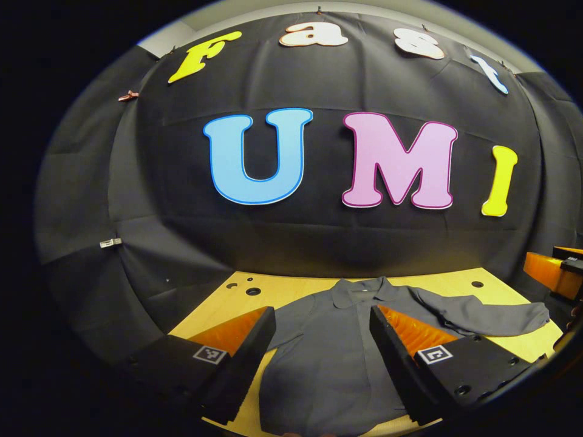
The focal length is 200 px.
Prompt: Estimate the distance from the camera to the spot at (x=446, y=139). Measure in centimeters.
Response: 39.3

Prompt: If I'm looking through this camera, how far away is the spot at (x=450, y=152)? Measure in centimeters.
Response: 40.0

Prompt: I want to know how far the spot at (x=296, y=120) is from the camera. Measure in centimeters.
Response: 46.8

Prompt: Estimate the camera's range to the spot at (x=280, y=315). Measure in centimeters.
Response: 46.6

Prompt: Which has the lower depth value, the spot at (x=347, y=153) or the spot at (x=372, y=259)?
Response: spot at (x=347, y=153)

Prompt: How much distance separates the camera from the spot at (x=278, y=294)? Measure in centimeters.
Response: 58.0

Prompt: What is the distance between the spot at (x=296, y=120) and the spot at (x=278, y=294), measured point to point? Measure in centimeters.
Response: 58.8

